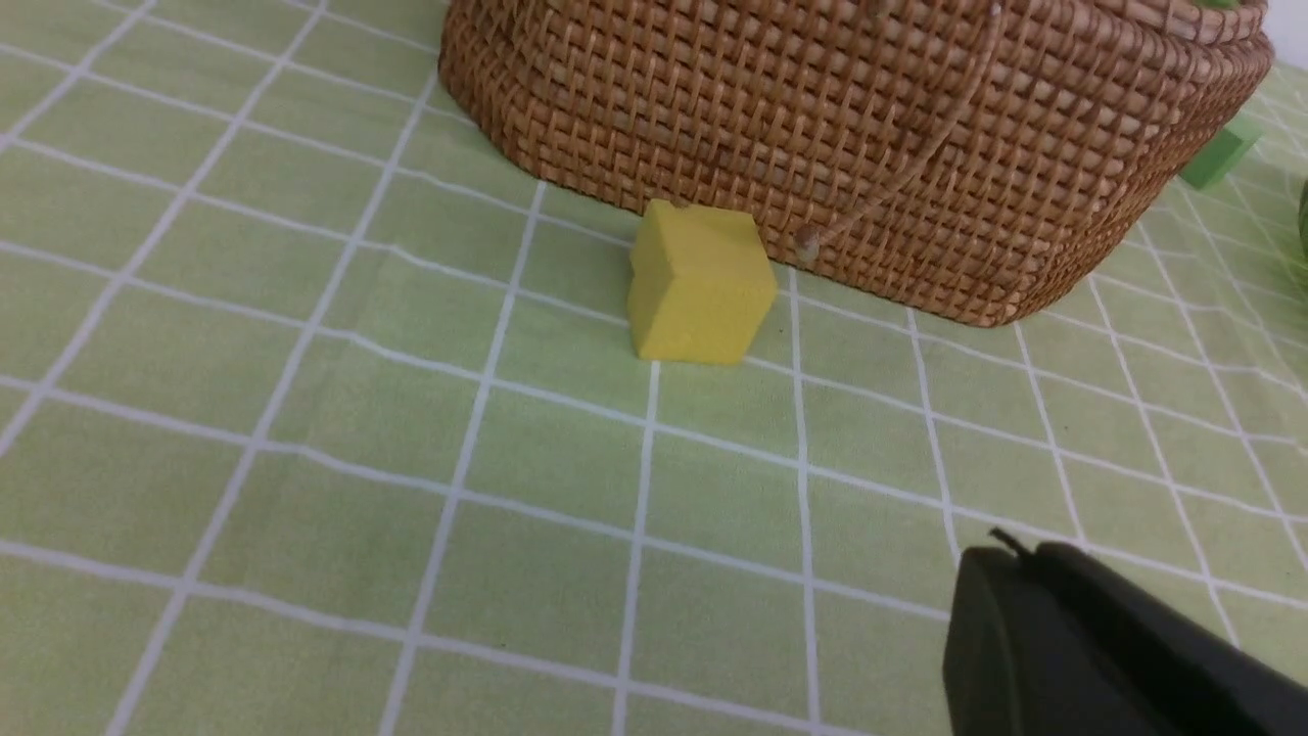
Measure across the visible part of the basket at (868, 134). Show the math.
Real size ≈ 21.7 cm
Edge pixels: (514, 163), (1185, 163)
Size in the image = 1185 − 514 = 671 px
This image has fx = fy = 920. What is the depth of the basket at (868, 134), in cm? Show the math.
Distance from the camera = focal length × real size / size in the image = 920 × 21.7 / 671 = 29.8 cm
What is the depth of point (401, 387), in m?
0.242
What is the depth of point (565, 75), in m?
0.283
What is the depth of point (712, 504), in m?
0.252
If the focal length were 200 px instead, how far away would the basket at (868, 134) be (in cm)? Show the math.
Distance from the camera = focal length × real size / size in the image = 200 × 21.7 / 671 = 6.5 cm
